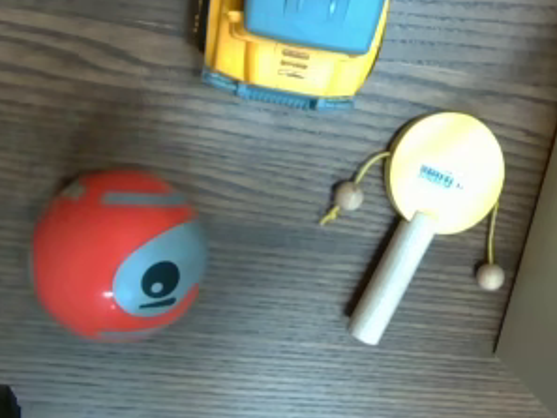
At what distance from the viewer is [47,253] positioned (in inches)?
7.66

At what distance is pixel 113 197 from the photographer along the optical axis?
0.197 m

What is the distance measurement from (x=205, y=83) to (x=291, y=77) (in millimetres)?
53

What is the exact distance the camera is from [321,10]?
167 mm

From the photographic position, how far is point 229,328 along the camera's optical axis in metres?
0.260

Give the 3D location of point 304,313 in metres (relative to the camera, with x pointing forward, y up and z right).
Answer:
(0.262, -0.045, 0.012)

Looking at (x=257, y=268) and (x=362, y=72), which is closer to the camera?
(x=362, y=72)

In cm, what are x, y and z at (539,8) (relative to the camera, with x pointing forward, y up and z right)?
(24.1, 8.2, 10.7)

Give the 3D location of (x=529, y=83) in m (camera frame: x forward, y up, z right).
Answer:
(0.249, 0.053, 0.106)

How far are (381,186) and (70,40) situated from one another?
5.19 inches

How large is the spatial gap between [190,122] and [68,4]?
0.059 metres

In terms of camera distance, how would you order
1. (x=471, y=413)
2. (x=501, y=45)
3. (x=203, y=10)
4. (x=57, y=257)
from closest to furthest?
1. (x=57, y=257)
2. (x=203, y=10)
3. (x=501, y=45)
4. (x=471, y=413)

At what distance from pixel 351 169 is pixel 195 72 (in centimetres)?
7.3

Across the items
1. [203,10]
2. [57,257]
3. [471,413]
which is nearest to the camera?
[57,257]

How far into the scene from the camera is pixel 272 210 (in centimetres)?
25.0

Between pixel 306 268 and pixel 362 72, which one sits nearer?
pixel 362 72

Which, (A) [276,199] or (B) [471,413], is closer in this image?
(A) [276,199]

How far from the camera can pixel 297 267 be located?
0.257 metres

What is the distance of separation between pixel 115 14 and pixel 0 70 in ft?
0.150

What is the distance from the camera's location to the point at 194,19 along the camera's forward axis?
228 millimetres

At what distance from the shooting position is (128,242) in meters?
0.190

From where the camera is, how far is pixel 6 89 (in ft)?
0.746
